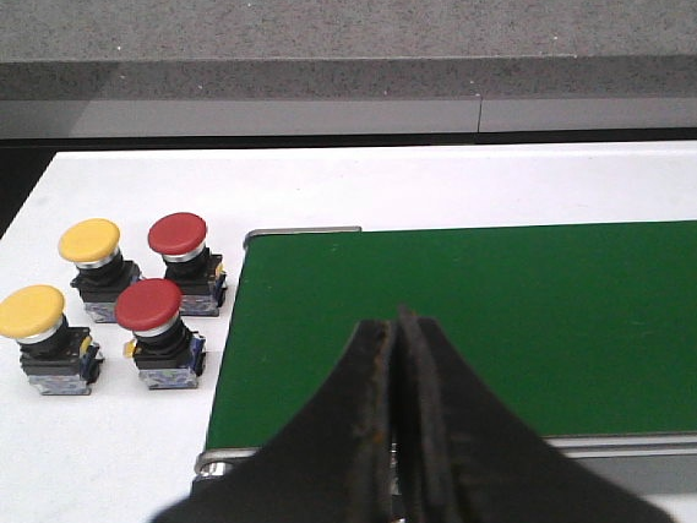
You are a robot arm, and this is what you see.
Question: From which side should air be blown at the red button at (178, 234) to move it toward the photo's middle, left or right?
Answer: left

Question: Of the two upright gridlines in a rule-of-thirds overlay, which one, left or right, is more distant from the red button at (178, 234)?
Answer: right

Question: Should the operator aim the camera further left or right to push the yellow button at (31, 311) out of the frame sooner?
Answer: right

